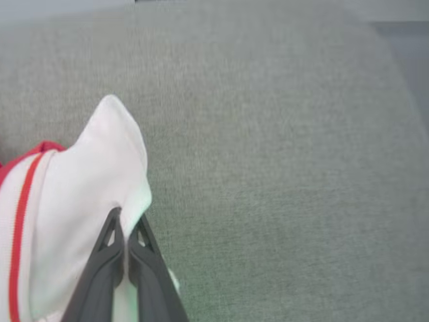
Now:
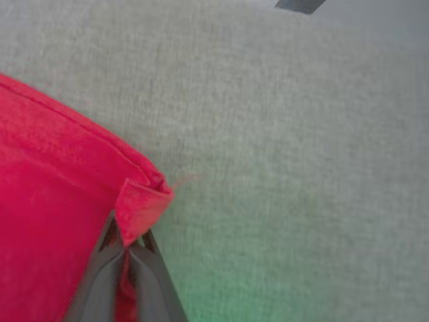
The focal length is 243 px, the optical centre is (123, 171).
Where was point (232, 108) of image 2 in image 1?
[80, 59]
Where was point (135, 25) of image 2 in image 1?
[18, 39]
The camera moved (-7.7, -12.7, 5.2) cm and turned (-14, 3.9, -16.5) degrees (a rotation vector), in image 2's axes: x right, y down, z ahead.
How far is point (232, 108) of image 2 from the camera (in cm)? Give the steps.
Match in image 1: (80, 59)
Lens distortion: small
Without the rotation = (80, 59) rotated by (14, -3.9, 16.5) degrees = (104, -37)
Disparity in y = -37 - 108 = -145 px
Pixels from centre = -37 - 171 = -208 px
Depth = (focal length × move down - pixels from centre × move ahead) / disparity = (243 × (-12.7) - (-208) × 5.2) / (-145) = (-3086.1 - (-1081.6)) / (-145) = -2004.5 / (-145) = 13.8 cm
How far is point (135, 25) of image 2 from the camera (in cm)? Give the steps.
Match in image 1: (18, 39)
Lens distortion: small
Without the rotation = (18, 39) rotated by (14, -3.9, 16.5) degrees = (36, -93)
Disparity in y = -93 - 25 = -118 px
Pixels from centre = -93 - 171 = -264 px
Depth = (focal length × move down - pixels from centre × move ahead) / disparity = (243 × (-12.7) - (-264) × 5.2) / (-118) = (-3086.1 - (-1372.8)) / (-118) = -1713.3 / (-118) = 14.5 cm
